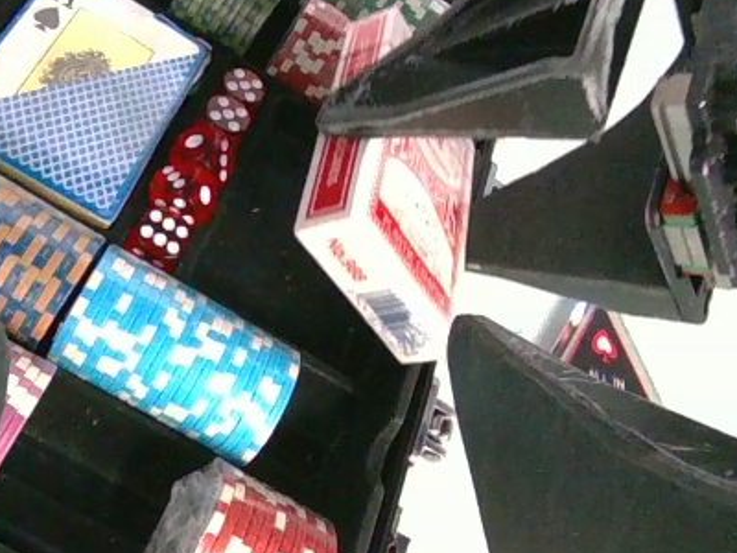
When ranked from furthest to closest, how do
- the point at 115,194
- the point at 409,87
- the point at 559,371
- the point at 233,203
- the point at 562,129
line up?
the point at 233,203, the point at 115,194, the point at 409,87, the point at 562,129, the point at 559,371

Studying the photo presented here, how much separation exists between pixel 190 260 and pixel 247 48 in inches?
4.12

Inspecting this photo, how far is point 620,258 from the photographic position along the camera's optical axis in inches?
9.59

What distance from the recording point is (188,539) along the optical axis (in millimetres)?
205

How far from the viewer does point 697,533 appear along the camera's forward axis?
7.7 cm

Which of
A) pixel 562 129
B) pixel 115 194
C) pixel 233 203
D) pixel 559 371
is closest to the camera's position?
pixel 559 371

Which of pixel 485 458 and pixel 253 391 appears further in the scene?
pixel 253 391

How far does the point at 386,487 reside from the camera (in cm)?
25.1

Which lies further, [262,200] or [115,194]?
[262,200]

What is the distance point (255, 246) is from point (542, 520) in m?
0.199

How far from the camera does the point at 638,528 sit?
3.41 inches

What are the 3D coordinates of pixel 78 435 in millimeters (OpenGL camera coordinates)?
(-87, -48, -228)

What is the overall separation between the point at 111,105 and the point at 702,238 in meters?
0.182

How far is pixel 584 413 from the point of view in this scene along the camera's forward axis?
10.1cm

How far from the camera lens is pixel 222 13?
291 mm

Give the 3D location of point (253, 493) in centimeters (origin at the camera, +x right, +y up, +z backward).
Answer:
(-3.2, -5.9, -21.7)

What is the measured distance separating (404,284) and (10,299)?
108mm

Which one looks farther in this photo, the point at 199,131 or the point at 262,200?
the point at 262,200

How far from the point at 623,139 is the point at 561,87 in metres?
0.099

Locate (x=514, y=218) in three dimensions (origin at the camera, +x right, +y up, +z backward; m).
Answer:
(0.045, 0.019, -0.264)

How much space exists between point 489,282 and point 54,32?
212mm

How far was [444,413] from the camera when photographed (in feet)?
0.902

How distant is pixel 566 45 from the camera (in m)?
0.188
